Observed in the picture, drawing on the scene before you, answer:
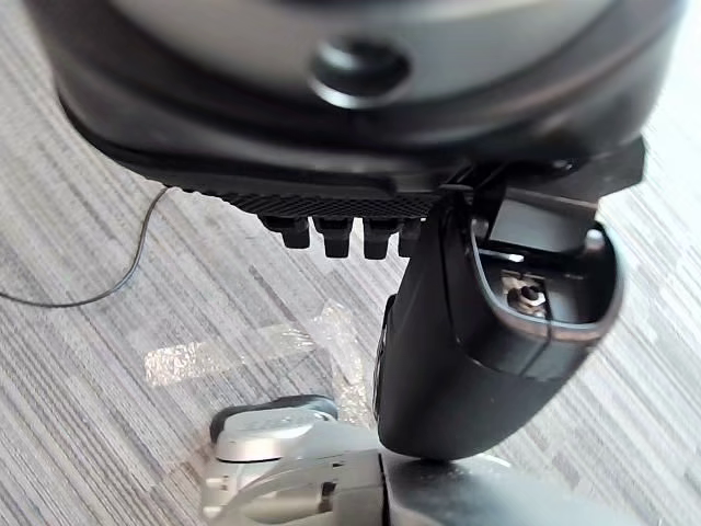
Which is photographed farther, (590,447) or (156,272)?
(590,447)

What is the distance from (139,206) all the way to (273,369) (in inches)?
14.19

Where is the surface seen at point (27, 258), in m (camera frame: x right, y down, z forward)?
(-0.534, -0.035, 0.511)

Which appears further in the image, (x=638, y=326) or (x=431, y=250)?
(x=638, y=326)

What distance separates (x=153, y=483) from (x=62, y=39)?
648 millimetres

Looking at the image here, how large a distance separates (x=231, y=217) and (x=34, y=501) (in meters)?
0.523

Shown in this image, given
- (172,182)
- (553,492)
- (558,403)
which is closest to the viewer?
(172,182)

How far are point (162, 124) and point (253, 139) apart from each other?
0.012m

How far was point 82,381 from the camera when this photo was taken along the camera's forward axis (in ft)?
1.659

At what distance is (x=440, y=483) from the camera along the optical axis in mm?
87

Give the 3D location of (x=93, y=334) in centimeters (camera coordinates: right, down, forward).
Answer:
(-43.0, 8.6, 51.8)

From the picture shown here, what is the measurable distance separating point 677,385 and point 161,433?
1135 millimetres

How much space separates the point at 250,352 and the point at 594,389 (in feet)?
2.388

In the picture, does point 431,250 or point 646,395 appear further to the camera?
point 646,395

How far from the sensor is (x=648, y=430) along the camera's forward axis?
74.1 cm

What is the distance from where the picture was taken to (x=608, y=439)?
70.1 cm

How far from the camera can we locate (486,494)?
0.080 meters

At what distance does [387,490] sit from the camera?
9.5 centimetres

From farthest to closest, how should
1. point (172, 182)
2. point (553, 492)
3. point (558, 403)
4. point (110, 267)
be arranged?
point (558, 403) → point (110, 267) → point (553, 492) → point (172, 182)

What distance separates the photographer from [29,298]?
0.505 metres

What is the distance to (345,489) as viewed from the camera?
105mm

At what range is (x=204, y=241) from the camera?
1.873ft

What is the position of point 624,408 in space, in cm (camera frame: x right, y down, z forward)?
(58.7, 28.8, 73.3)
